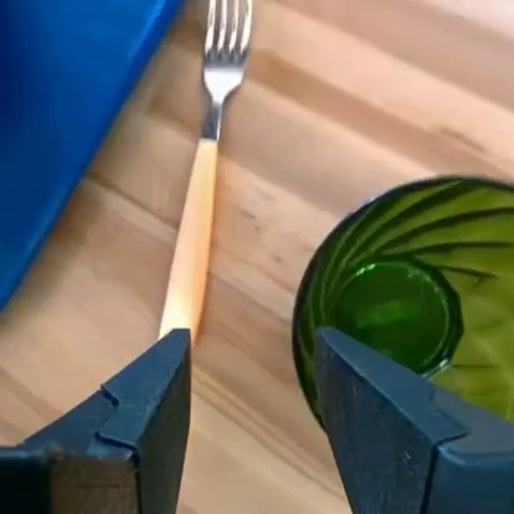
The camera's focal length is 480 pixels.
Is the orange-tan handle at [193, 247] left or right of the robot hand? Left.
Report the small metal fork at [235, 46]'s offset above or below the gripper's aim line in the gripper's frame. Up 7.7 cm.
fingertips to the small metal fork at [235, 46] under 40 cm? Yes.
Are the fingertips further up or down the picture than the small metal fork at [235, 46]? Down.
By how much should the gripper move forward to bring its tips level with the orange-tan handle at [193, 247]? 14.1 cm.
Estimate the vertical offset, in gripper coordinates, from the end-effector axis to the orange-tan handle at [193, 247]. Down 2.3 cm.
